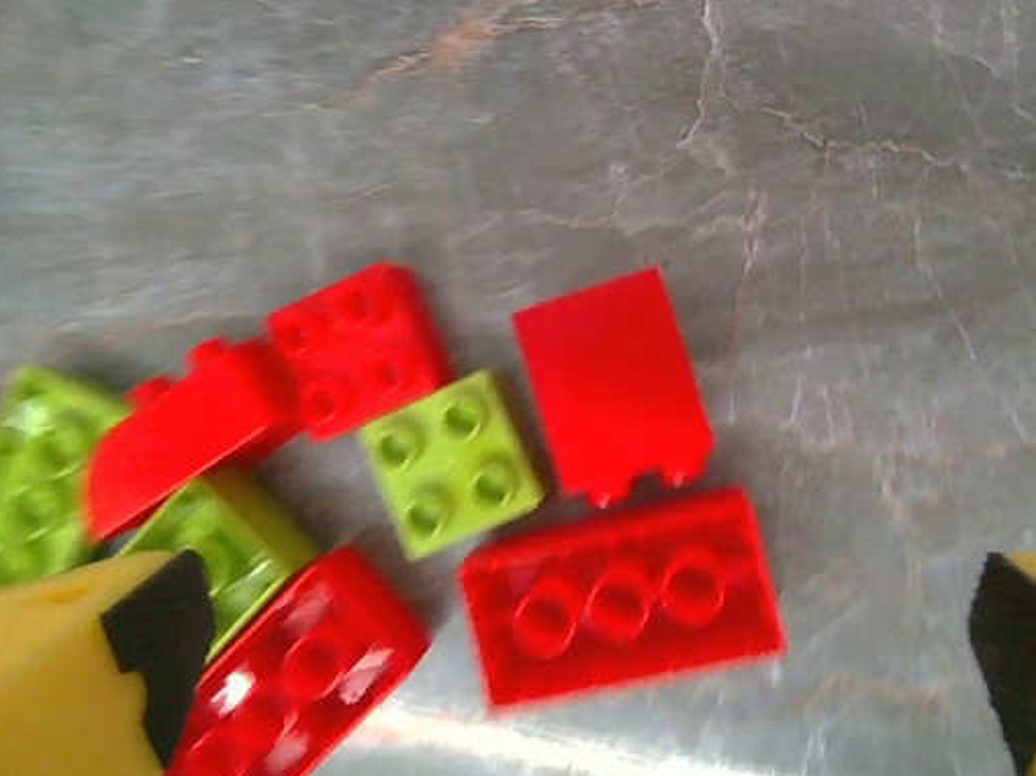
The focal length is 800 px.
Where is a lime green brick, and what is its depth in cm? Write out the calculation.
Location: (448, 460)
Edges: (382, 494), (515, 437)
Apparent span = sqrt((515 - 382)^2 + (494 - 437)^2) = 145 px
Physical span: about 3.3 cm
Depth = focal length * physical span / apparent span = 800 * 3.3 / 145 = 18.2 cm
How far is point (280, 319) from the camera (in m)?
0.178
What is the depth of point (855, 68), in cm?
19.0
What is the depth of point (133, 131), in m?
0.207
